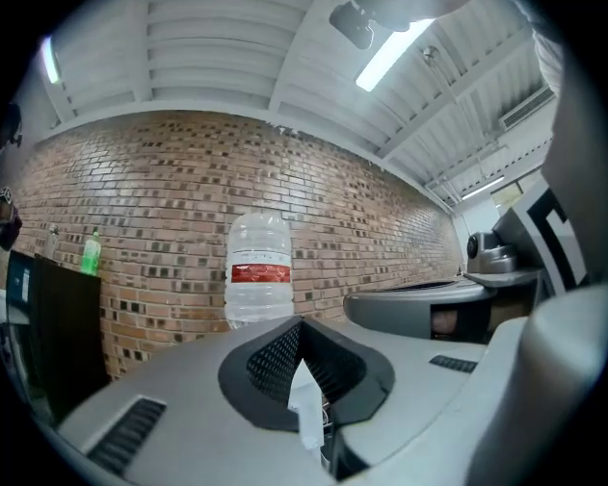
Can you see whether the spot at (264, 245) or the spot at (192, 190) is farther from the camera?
spot at (192, 190)
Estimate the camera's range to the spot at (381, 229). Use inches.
52.4
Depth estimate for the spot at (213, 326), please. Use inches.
21.9
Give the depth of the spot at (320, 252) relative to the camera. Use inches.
37.1
